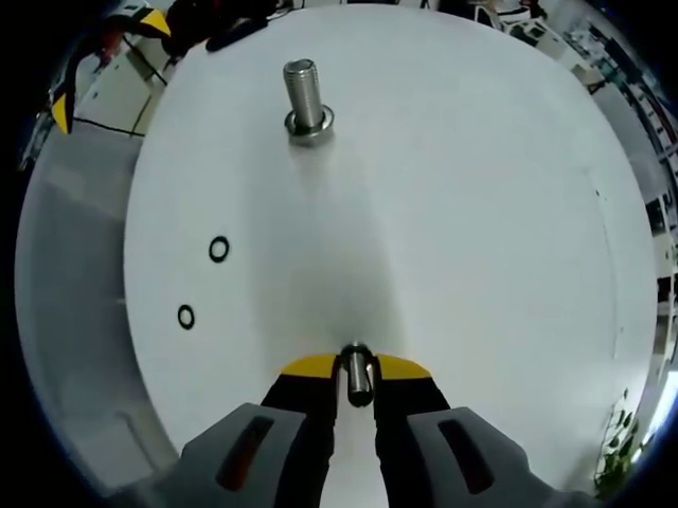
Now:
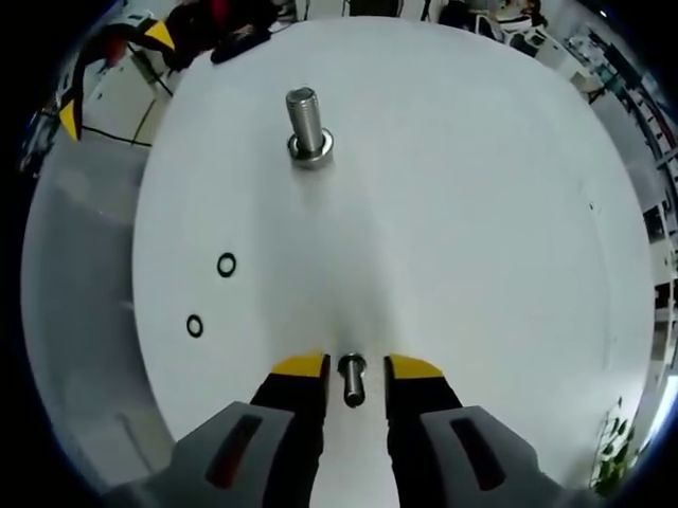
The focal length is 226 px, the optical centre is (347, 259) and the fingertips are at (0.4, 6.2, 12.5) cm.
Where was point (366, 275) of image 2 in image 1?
[366, 261]
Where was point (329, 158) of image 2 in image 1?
[330, 134]
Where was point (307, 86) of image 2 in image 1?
[306, 58]
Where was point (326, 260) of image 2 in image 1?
[325, 244]
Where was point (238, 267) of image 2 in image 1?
[231, 252]
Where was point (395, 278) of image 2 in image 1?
[397, 265]
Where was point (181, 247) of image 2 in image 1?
[174, 233]
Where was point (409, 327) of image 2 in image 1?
[410, 320]
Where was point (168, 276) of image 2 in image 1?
[161, 264]
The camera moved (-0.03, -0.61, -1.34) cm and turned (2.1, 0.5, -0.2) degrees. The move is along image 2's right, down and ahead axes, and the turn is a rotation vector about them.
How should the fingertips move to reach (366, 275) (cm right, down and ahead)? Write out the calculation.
Match in image 1: (366, 261)
Lens distortion: small
Without the rotation = (366, 261) rotated by (-2.1, -0.5, 0.2) degrees = (364, 269)
Parallax in y = 269 - 275 = -6 px, too small to triangulate
Depth by eye ≈ 15.4 cm
Right of the camera = (x - centre x) · depth / focal length = (366 - 347) · 15.4 / 226 = 1.3 cm
Down from the camera = (y - centre y) · depth / focal length = (275 - 259) · 15.4 / 226 = 1.1 cm
Offset = (right, down, depth) - fingertips = (1.3, 1.1, 15.4) - (0.4, 6.2, 12.5) = (0.9, -5.1, 2.9) cm
Would the fingertips close on that exact spot? no
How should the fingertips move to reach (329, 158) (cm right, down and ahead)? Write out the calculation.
Match in image 1: (330, 134)
Lens distortion: too large to triangulate
Depth by eye ≈ 16.3 cm
Right of the camera ≈ -1.3 cm
Down from the camera ≈ -7.9 cm
Offset = (right, down, depth) - fingertips = (-1.3, -7.9, 16.3) - (0.4, 6.2, 12.5) = (-1.7, -14.1, 3.8) cm
Would the fingertips close on that exact spot? no
